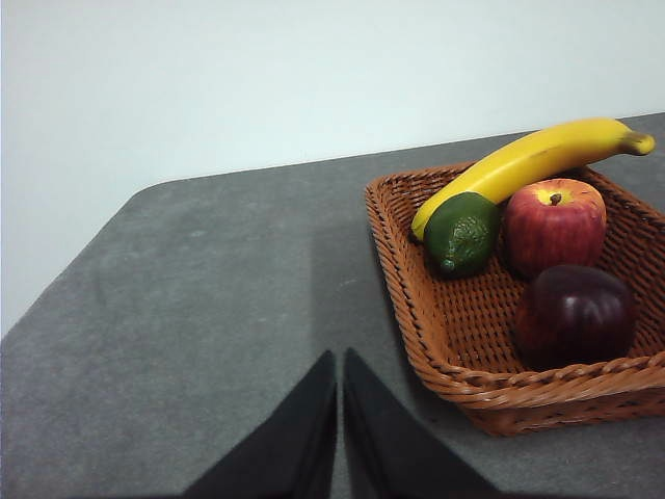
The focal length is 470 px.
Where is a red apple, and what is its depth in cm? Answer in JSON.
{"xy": [555, 218], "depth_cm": 31.9}
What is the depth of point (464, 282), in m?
0.369
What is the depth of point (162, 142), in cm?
69.2
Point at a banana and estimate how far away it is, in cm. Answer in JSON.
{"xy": [559, 148], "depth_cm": 39.1}
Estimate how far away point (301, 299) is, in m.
0.394
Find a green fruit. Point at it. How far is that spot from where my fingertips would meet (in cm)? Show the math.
Where the fingertips would meet: at (344, 363), depth ≈ 12.3 cm
Green fruit: at (462, 228), depth ≈ 35.2 cm
Forward = object depth - fingertip depth = 35.2 - 12.3 = 22.9 cm
Right of the fingertips ≈ 9.0 cm
Down from the fingertips ≈ -4.6 cm
Distance = √(forward² + right² + down²) = √(22.9² + 9.0² + (-4.6)²) = 25.0 cm
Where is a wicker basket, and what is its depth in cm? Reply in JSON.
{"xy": [453, 321], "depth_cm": 33.3}
